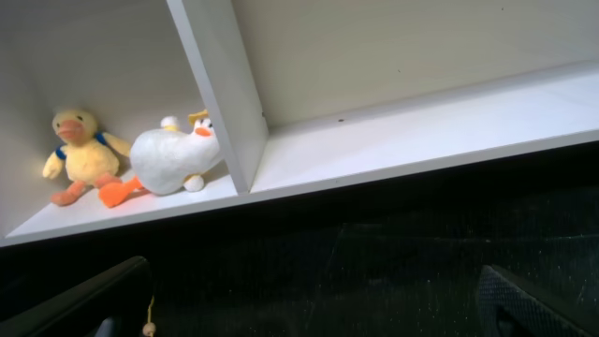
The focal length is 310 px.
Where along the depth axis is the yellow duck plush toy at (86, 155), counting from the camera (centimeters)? The depth is 41.9 cm.
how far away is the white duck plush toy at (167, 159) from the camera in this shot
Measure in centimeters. Its depth is about 33.4 cm.
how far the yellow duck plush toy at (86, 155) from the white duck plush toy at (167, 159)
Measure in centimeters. That's roughly 17.1 cm.
